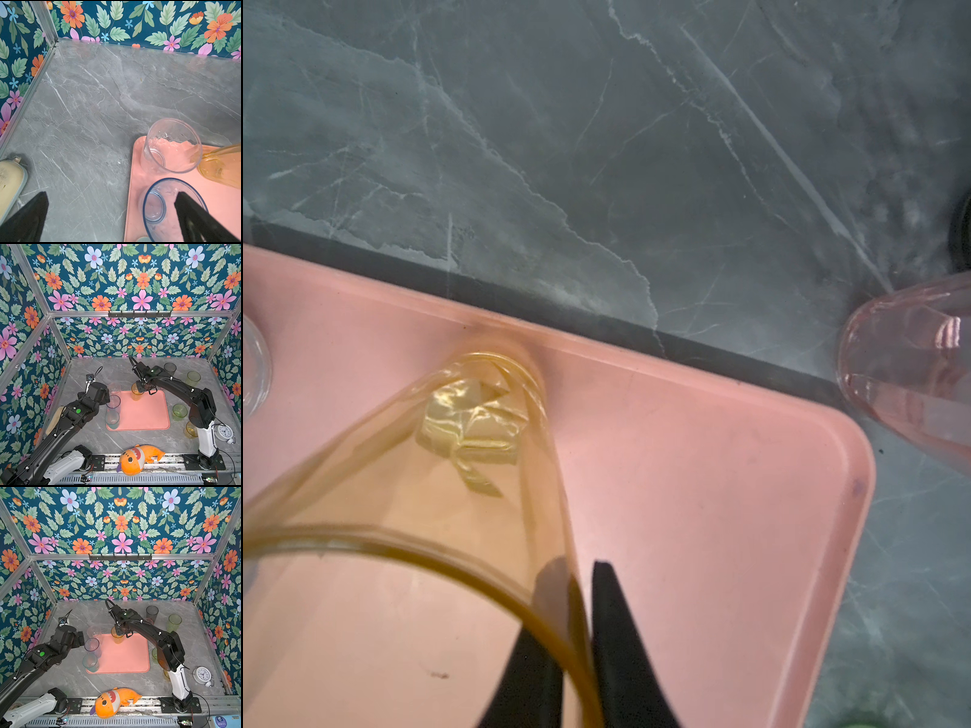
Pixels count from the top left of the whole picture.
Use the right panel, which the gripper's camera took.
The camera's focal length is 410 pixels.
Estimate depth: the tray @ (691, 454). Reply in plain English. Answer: It's roughly 21.1 cm from the lens.
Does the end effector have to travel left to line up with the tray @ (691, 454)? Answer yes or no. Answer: no
